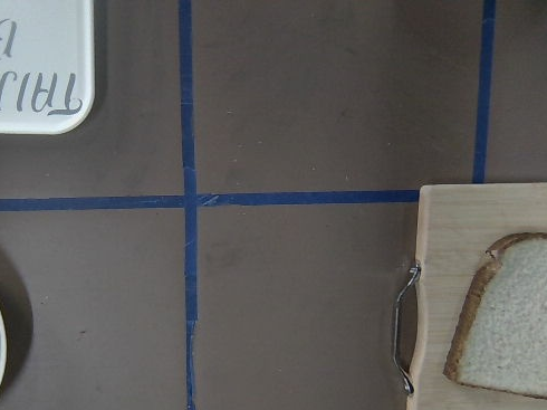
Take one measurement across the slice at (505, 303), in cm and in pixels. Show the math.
Real size ≈ 12.9 cm
Endpoints: (505, 237), (505, 390)
Apparent size = 390 − 237 = 153 px
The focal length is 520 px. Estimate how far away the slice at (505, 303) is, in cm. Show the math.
Depth = focal length × real size ÷ apparent size = 520 × 12.9 ÷ 153 = 43.8 cm
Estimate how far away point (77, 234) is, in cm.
43.0
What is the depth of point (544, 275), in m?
0.416
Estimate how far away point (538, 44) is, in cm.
40.8
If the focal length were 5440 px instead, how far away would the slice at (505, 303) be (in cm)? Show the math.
Depth = focal length × real size ÷ apparent size = 5440 × 12.9 ÷ 153 = 458.7 cm
